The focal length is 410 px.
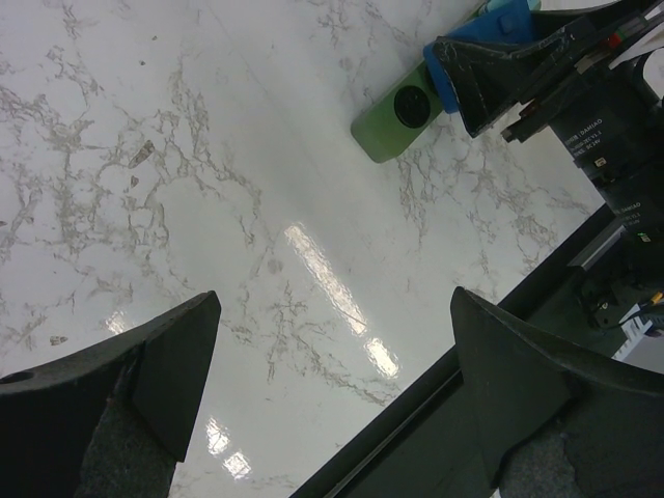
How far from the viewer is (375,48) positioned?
37.9 centimetres

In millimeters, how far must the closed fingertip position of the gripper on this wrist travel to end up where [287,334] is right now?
208

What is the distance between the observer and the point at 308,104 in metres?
0.356

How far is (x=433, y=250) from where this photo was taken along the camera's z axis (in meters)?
0.396

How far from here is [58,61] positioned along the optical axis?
293mm

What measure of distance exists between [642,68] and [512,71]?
0.079 meters

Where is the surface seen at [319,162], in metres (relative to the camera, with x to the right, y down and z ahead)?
(-0.017, -0.077, 0.359)

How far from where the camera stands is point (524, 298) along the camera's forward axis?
1.435 feet

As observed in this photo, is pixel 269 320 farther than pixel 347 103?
No

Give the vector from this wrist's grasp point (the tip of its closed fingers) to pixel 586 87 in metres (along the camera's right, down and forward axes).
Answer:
(0.144, -0.112, 0.081)

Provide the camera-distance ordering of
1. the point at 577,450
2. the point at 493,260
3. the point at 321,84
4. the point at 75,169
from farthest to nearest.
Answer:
the point at 493,260, the point at 321,84, the point at 75,169, the point at 577,450

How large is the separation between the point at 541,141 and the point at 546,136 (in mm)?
10

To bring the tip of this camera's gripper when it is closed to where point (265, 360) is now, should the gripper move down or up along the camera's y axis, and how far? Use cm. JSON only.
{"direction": "down", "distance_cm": 7.4}

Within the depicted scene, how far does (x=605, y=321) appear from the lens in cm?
45.8

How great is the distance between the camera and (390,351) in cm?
37.9

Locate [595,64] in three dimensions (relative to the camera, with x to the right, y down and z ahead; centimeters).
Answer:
(14.0, -10.1, 21.9)

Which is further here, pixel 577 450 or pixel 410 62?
pixel 410 62

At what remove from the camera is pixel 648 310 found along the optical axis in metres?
0.500

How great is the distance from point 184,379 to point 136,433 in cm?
2.7

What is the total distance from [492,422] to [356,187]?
281 mm

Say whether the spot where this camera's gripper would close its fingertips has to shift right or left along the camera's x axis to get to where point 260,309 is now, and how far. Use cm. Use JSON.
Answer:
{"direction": "left", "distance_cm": 6.2}

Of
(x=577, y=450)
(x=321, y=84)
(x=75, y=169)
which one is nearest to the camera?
(x=577, y=450)

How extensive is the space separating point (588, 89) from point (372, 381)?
11.02 inches

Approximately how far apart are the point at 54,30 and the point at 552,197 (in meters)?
0.483

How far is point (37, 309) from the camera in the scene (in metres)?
0.286

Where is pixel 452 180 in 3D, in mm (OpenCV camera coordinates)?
(115, -70, 406)

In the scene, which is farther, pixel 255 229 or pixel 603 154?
pixel 255 229
